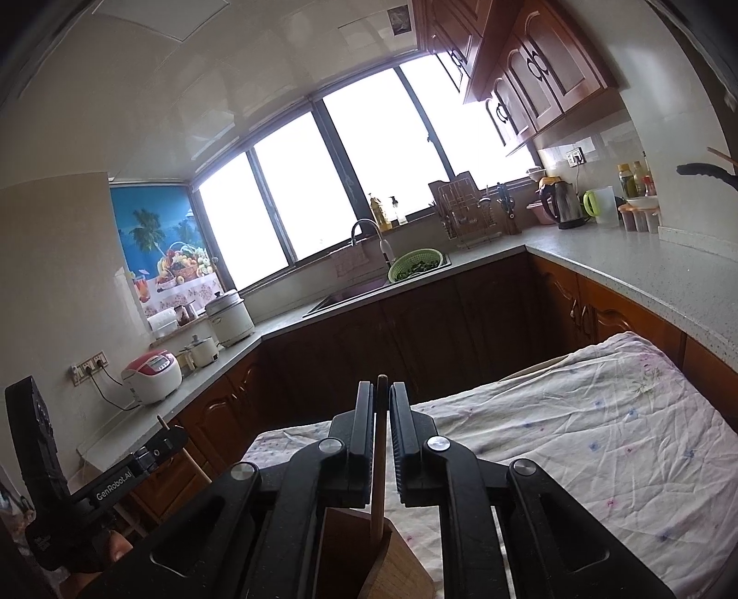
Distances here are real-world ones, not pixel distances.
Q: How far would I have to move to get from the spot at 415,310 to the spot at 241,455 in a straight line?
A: I get 41.7 inches.
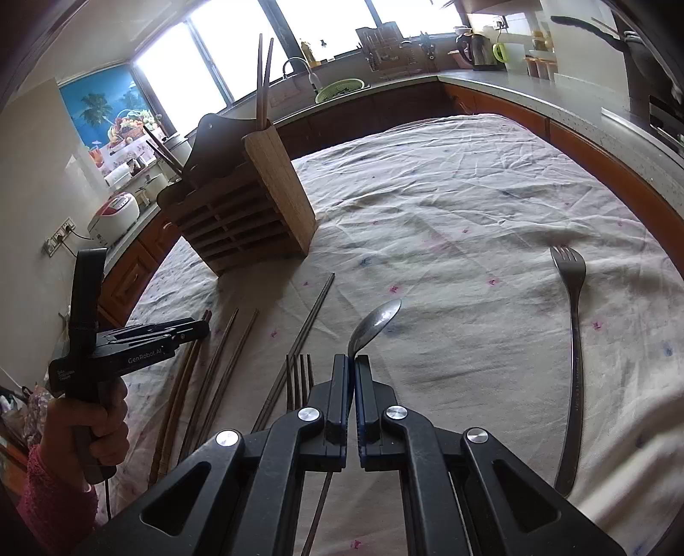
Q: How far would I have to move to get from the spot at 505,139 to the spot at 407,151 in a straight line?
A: I get 6.8 inches.
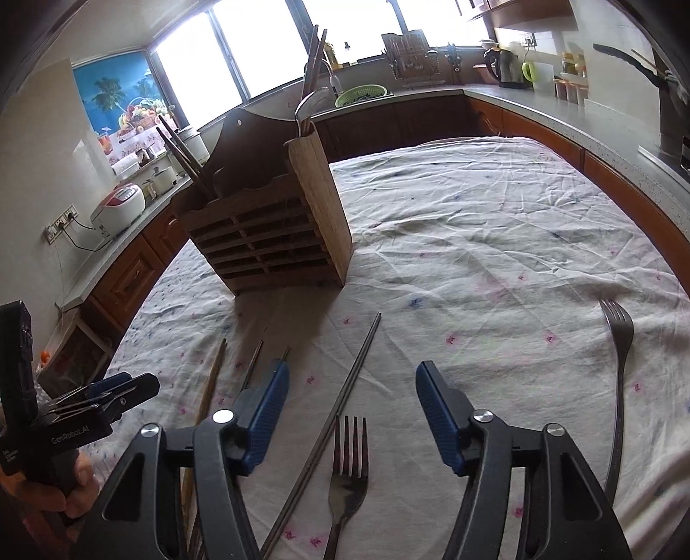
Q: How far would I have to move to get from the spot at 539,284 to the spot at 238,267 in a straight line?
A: I get 11.2 inches.
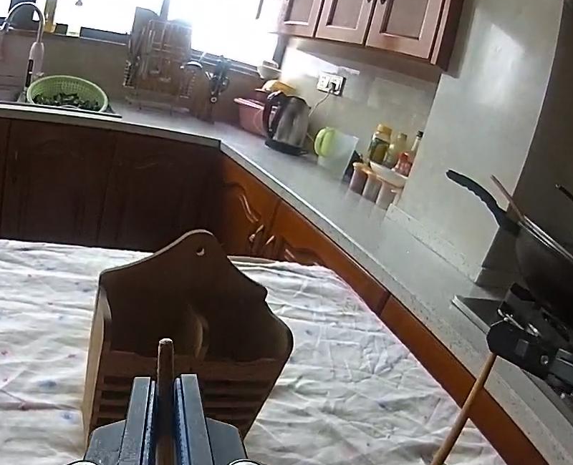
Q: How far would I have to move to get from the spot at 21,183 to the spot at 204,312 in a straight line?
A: I get 47.4 inches.
